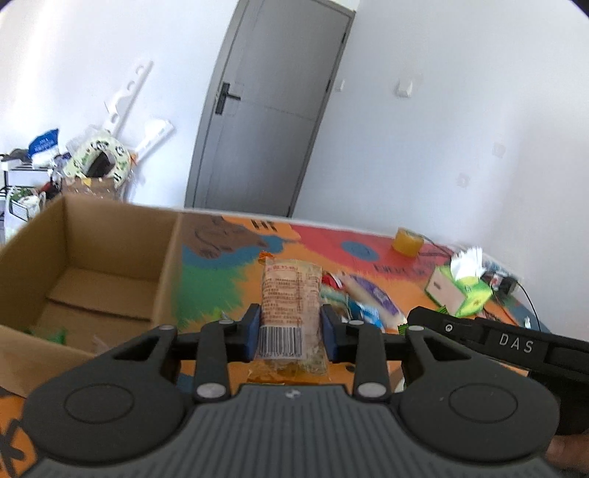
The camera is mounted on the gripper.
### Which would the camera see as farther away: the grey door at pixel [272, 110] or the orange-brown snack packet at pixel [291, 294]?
The grey door

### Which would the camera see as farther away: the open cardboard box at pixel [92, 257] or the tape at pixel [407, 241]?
The tape

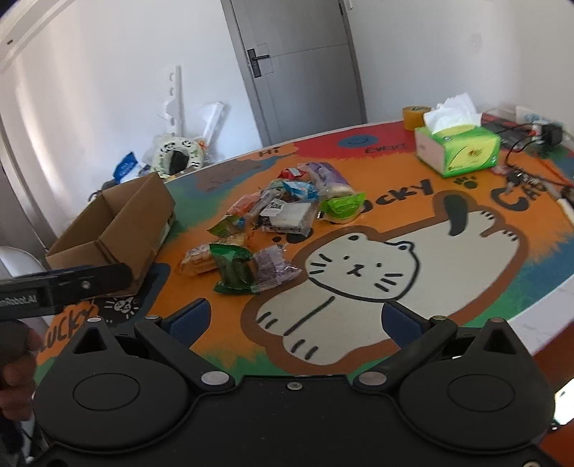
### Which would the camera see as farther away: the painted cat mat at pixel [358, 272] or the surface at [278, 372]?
The painted cat mat at pixel [358, 272]

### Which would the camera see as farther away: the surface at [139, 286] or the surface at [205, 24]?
The surface at [205, 24]

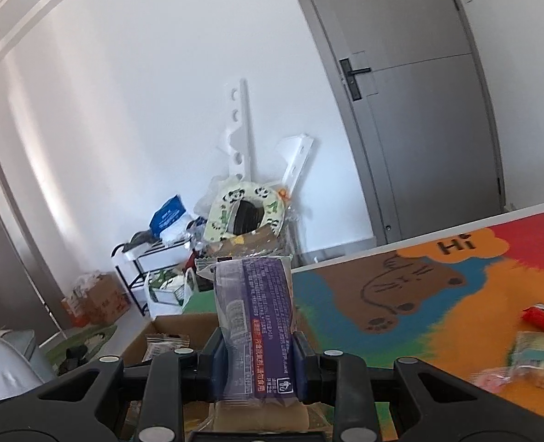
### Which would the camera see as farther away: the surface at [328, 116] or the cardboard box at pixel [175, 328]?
The surface at [328, 116]

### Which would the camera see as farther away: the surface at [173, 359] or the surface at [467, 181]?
The surface at [467, 181]

